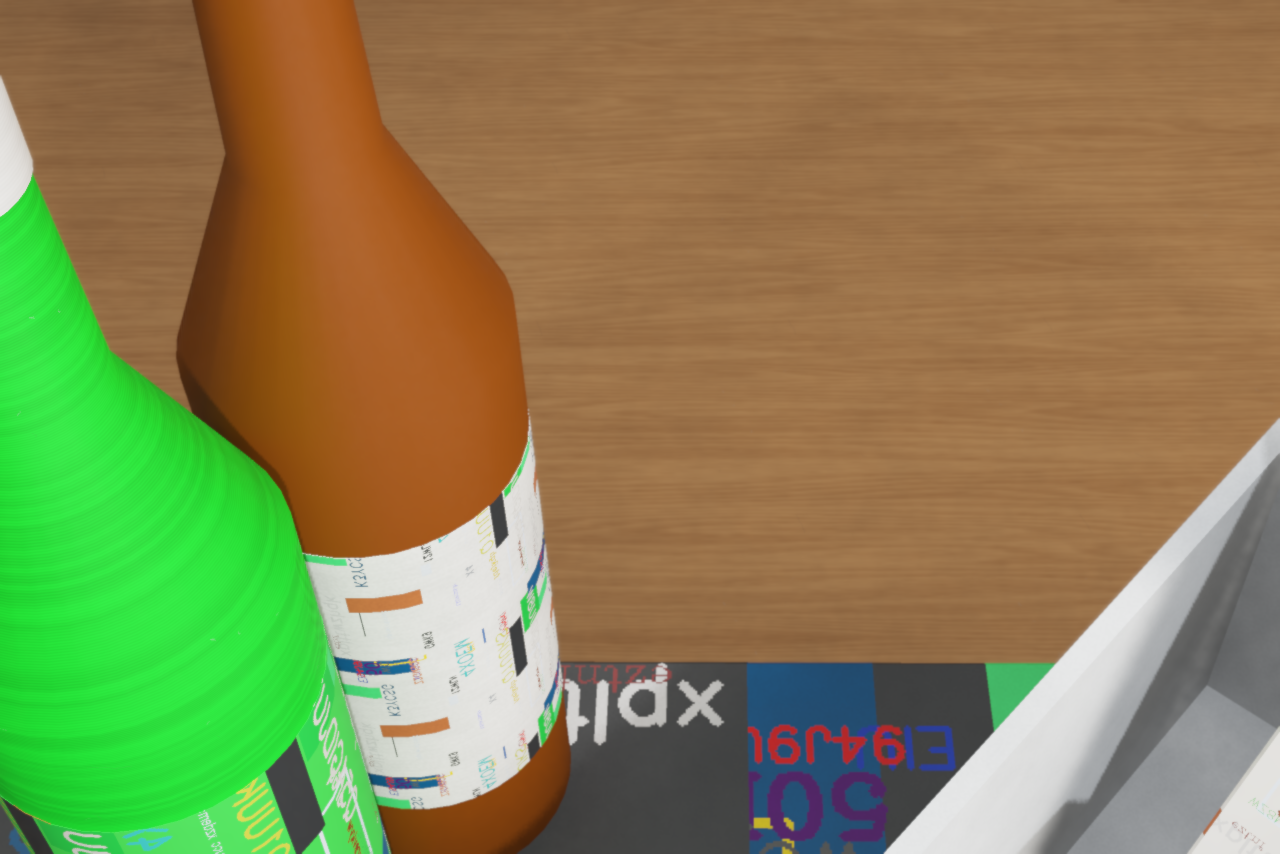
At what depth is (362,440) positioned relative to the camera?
14.13 inches

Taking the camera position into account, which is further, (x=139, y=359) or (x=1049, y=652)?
(x=139, y=359)

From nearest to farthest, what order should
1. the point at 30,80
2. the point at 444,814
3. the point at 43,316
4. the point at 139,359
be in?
the point at 43,316
the point at 444,814
the point at 139,359
the point at 30,80

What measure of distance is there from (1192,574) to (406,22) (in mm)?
1648

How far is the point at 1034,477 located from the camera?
1460 millimetres

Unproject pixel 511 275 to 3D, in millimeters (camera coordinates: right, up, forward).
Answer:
(-124, 146, 1656)

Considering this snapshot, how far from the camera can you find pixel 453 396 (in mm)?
365

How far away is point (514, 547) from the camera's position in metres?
0.414

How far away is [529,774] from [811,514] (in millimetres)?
977

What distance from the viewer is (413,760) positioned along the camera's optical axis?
17.66 inches

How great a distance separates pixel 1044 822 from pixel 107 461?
26.4cm

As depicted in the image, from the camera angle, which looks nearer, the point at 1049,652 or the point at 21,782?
the point at 21,782

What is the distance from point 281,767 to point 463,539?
0.069m

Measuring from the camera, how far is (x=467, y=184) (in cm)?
175.1

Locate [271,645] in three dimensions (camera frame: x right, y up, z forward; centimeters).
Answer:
(-7.1, -4.2, 33.3)

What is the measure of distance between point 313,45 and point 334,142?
2.2 cm

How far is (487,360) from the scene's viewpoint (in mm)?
371

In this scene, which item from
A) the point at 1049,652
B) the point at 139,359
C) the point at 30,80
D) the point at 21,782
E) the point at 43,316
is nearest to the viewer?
the point at 43,316

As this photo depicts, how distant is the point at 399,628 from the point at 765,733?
159mm

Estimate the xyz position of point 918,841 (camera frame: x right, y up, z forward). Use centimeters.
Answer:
(5.9, -8.8, 36.6)

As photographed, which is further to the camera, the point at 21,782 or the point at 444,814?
the point at 444,814

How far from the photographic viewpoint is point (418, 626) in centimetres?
40.8

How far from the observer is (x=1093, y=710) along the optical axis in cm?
42.2
